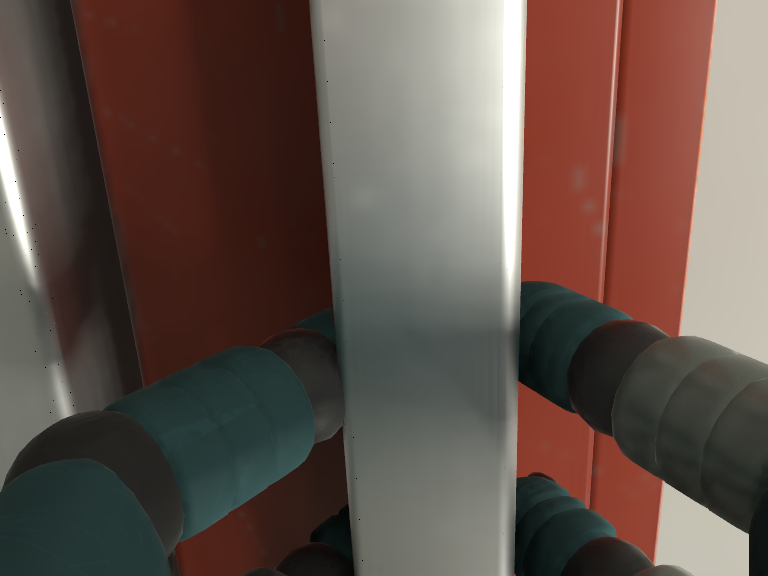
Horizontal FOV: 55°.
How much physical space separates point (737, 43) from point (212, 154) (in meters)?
0.411

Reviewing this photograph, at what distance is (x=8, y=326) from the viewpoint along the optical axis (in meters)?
0.113

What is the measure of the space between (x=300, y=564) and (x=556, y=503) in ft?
0.140

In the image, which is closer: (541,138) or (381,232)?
(381,232)

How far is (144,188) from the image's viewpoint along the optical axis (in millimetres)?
121

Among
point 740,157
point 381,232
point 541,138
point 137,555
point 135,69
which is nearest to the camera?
point 137,555

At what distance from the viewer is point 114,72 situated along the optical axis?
0.115 m

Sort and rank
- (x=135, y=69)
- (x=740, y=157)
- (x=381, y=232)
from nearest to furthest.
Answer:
(x=381, y=232)
(x=135, y=69)
(x=740, y=157)

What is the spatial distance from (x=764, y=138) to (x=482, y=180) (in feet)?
1.433

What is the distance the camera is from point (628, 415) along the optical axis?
8.8cm

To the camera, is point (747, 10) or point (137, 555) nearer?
point (137, 555)

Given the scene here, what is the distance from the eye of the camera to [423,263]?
0.295 feet

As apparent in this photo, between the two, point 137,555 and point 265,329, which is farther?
point 265,329

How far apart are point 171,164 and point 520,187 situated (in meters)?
0.061

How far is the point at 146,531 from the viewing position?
0.219 ft

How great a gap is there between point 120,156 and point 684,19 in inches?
3.90

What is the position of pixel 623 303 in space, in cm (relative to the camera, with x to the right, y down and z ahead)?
(4.8, 0.3, 14.8)

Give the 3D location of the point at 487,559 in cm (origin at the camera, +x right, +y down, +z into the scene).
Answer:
(1.5, 3.9, 10.6)

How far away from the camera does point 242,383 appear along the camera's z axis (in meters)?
0.088

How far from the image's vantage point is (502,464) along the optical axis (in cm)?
10.1

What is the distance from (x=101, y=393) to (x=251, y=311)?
1.23 inches

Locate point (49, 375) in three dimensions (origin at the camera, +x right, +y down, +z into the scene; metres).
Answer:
(-0.053, 0.014, 0.117)

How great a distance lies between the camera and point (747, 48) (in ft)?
1.423
